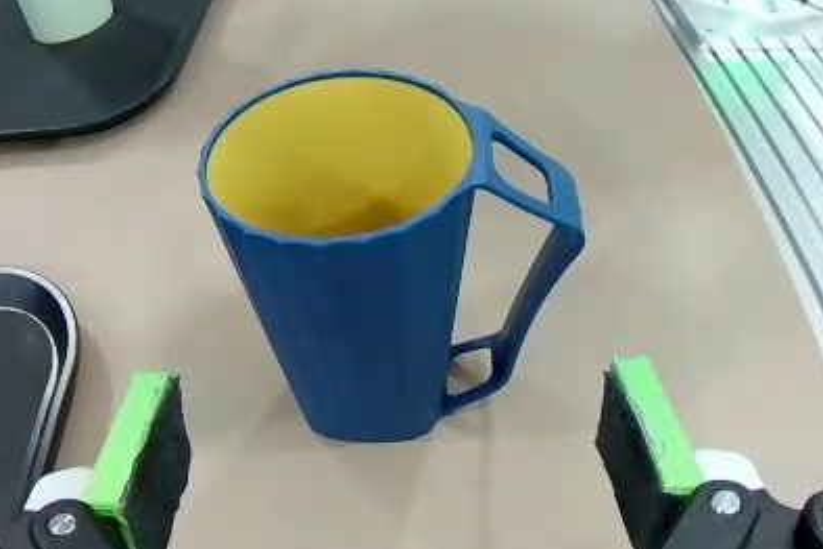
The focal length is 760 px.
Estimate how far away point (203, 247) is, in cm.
34.7
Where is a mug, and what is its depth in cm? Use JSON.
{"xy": [385, 253], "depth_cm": 18.6}
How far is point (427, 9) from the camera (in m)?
0.510
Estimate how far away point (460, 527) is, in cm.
23.5
